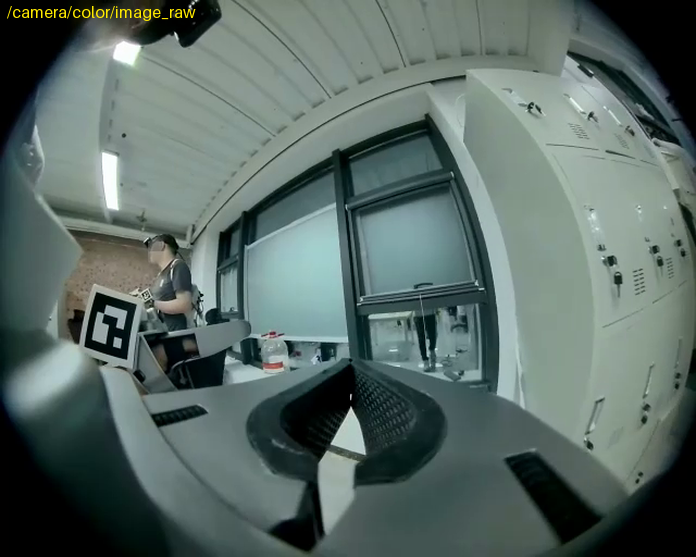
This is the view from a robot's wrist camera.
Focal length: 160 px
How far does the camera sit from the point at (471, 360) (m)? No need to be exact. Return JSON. {"result_m": 0.9}
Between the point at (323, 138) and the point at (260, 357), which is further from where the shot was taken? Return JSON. {"result": "point at (260, 357)"}
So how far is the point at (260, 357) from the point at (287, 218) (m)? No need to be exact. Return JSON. {"result_m": 1.8}
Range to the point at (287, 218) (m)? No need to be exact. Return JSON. {"result_m": 1.8}
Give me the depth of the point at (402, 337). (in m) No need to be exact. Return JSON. {"result_m": 1.1}
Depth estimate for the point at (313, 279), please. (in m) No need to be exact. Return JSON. {"result_m": 1.5}
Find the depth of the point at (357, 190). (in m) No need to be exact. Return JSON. {"result_m": 1.4}
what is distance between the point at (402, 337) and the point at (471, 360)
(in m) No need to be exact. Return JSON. {"result_m": 0.5}
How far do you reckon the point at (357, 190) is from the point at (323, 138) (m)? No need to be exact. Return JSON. {"result_m": 0.6}
